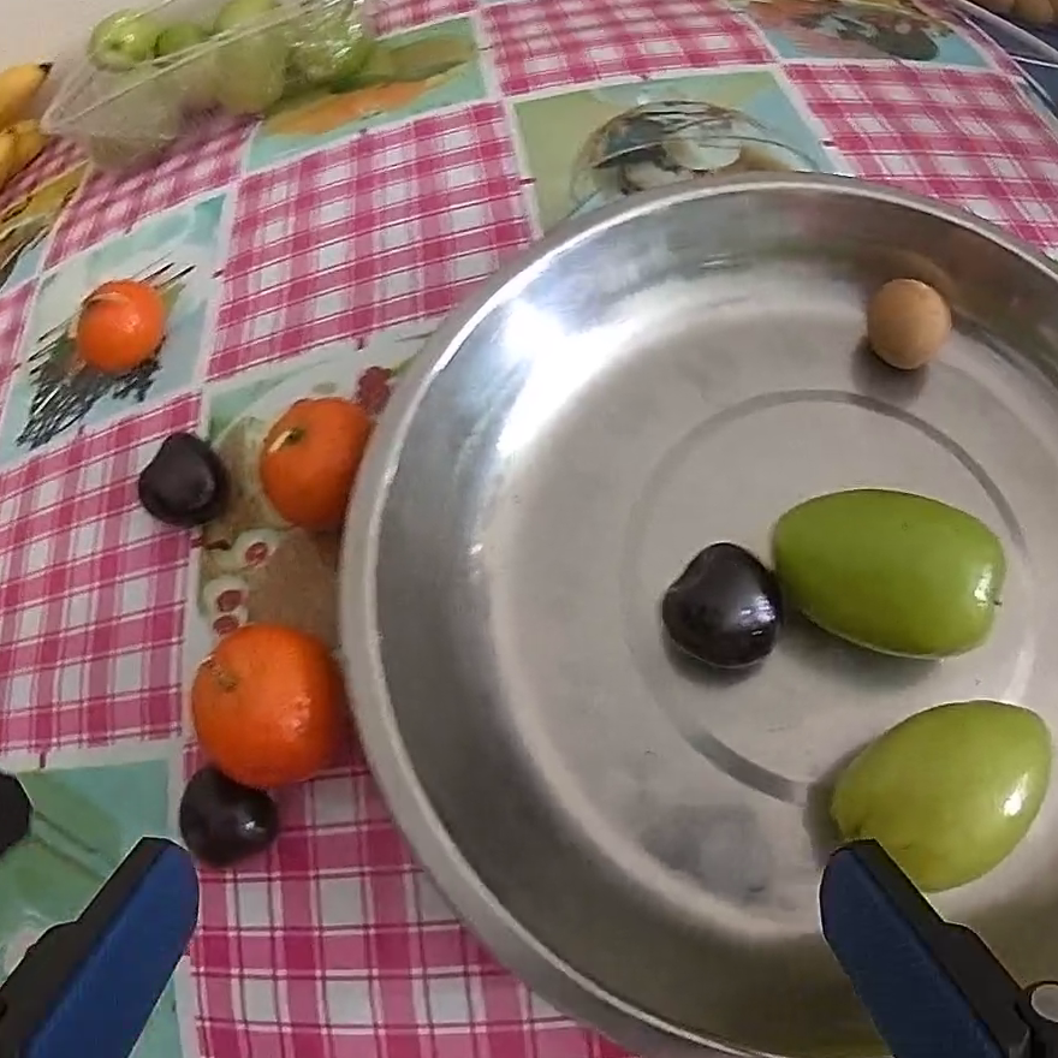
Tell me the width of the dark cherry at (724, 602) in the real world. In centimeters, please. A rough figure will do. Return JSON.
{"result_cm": 3}
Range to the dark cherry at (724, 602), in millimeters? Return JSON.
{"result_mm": 156}
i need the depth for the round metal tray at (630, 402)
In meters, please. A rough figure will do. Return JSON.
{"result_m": 0.20}
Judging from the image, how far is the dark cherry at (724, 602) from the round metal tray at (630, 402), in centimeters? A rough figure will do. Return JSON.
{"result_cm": 7}
